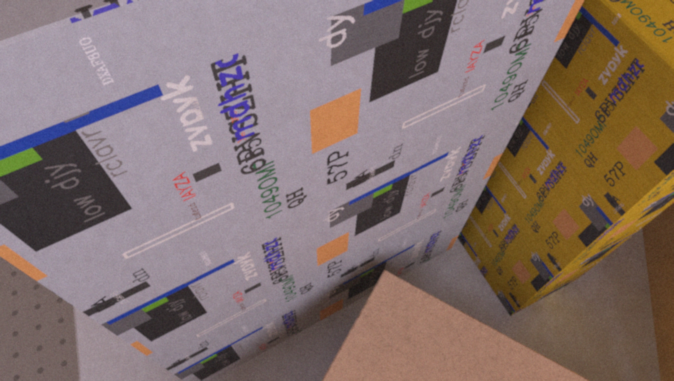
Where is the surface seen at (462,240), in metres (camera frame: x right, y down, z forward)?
(0.094, 0.037, 0.390)

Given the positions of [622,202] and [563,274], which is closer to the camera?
[622,202]

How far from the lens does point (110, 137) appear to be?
0.124m

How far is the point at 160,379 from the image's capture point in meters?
0.346

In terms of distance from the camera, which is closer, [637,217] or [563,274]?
[637,217]

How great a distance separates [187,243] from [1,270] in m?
1.128

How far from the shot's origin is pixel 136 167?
137mm

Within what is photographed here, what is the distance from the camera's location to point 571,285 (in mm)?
382

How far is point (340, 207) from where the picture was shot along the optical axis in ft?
0.743

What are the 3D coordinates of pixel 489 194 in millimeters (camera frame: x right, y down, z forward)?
(95, 2, 327)

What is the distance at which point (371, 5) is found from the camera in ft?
0.440

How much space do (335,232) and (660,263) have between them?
265 millimetres

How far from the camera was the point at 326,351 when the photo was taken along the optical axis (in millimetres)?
356

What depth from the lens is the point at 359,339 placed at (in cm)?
27.3

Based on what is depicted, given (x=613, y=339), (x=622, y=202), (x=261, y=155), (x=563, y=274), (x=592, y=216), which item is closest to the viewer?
(x=261, y=155)

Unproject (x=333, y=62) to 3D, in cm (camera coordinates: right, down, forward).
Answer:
(-0.1, -3.5, 14.5)

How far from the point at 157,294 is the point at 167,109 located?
10.2 centimetres

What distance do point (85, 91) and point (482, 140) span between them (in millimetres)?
186

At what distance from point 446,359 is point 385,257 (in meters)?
0.076

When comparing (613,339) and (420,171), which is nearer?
(420,171)

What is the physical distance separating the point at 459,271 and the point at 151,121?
0.302m

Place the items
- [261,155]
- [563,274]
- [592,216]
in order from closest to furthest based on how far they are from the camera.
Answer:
[261,155], [592,216], [563,274]

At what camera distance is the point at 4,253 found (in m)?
0.138
